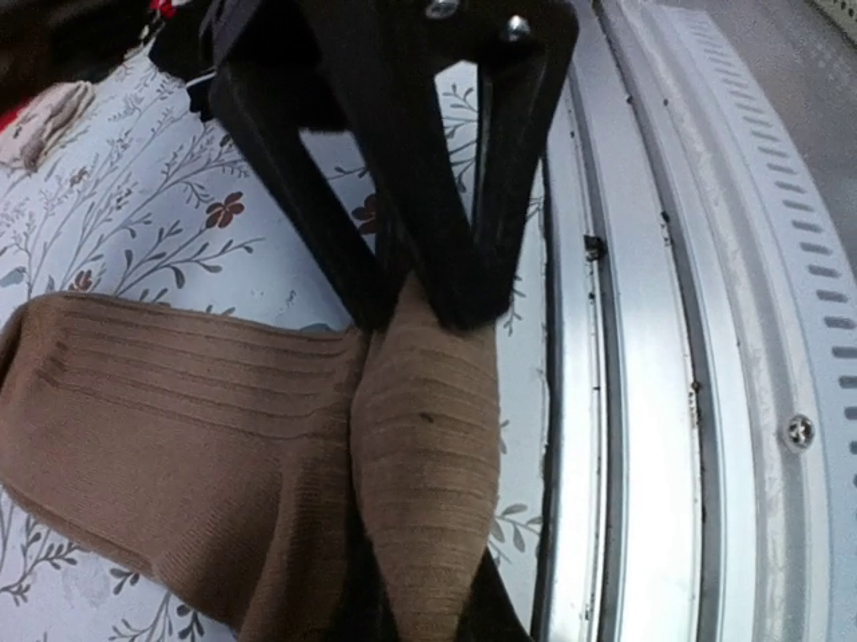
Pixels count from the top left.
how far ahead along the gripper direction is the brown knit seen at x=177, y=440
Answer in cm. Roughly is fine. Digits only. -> 3
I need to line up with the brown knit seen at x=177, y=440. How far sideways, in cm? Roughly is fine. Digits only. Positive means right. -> -7
